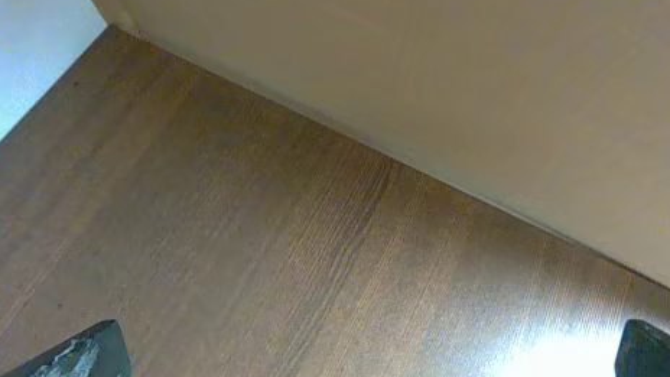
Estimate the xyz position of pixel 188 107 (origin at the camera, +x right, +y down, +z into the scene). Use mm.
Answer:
(-175, -98, 579)

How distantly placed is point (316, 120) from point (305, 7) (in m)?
0.187

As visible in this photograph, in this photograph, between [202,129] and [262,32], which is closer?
[262,32]

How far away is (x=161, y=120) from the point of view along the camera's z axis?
573 millimetres

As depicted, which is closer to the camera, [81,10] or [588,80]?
[588,80]

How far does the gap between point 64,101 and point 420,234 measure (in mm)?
450

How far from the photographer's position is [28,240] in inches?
20.55

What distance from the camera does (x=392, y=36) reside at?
370 mm

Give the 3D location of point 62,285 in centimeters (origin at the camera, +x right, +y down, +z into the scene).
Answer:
(-27.6, 9.8, 50.4)

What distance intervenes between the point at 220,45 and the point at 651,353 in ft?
1.713

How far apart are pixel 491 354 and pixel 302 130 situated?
0.326 m

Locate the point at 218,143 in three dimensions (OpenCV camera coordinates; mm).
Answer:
(-134, -53, 561)

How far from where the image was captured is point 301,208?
531mm

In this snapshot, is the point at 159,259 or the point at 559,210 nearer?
the point at 559,210

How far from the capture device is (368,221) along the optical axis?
52.6cm

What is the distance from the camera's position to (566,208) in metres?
0.459

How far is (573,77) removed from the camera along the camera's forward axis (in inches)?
12.14

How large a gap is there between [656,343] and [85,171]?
0.581 m

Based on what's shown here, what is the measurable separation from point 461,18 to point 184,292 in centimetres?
37.8

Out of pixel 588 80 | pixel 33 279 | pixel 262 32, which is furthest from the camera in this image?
pixel 33 279

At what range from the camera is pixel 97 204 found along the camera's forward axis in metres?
0.536

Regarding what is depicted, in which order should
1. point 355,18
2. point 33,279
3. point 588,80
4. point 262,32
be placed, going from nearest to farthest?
point 588,80 < point 355,18 < point 262,32 < point 33,279

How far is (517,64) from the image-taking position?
1.068 feet
